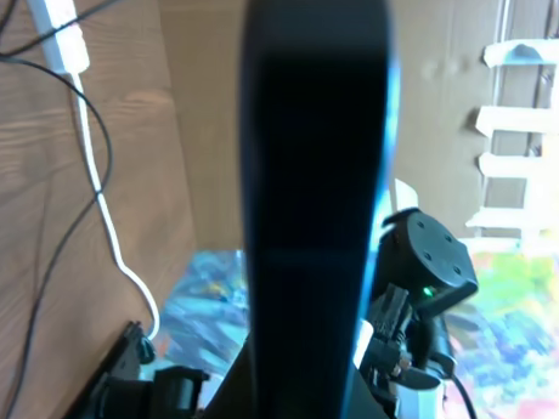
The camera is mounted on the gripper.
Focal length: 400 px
(1) Depth estimate for the spot at pixel <246, 327>, please. (Unit: m)
Solution: Around 1.18 meters
(2) depth of the spot at pixel <528, 171>
(Unit: m)
Solution: Around 0.95 meters
(3) For this image, determine the depth of the phone near <316, 173>. (Unit: m)
Solution: Around 0.04 meters
